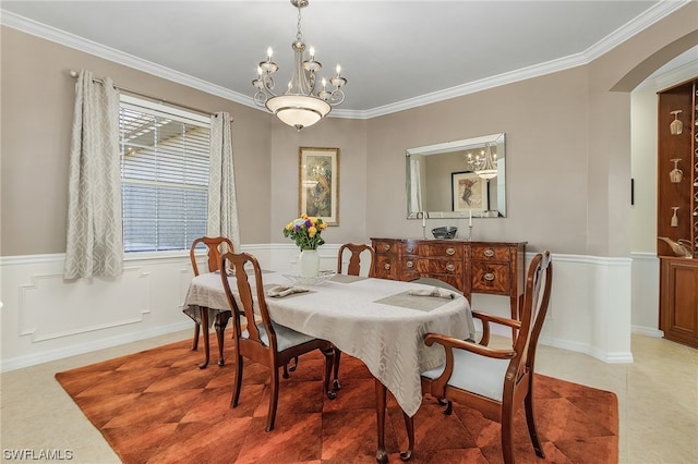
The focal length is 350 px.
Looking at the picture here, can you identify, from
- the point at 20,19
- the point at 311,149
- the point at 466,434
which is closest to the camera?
the point at 466,434

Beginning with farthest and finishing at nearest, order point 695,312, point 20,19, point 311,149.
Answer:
point 311,149
point 695,312
point 20,19

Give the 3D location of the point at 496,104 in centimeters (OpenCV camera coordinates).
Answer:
(164, -142, 388)

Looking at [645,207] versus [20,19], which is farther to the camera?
[645,207]

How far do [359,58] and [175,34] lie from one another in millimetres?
1666

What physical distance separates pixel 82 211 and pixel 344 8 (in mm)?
2830

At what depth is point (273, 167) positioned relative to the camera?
487cm

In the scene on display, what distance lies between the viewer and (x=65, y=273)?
9.99 ft

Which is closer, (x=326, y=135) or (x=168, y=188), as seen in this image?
(x=168, y=188)

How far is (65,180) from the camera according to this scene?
313cm

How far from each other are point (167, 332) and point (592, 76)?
5.01m

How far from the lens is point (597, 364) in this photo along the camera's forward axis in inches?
120

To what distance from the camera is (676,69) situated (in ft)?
11.8

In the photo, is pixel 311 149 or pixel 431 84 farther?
pixel 311 149

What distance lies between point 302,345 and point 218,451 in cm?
69

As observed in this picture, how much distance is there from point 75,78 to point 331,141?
9.30ft

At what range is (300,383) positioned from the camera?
8.62 ft

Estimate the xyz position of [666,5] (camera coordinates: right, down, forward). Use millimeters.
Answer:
(2291, -1631, 2525)

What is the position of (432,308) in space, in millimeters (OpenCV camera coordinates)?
(439, 404, 1843)

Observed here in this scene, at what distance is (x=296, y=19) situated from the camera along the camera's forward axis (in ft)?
9.16

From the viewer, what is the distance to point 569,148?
11.3ft

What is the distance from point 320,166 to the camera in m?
4.90

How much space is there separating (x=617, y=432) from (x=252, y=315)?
2241 mm
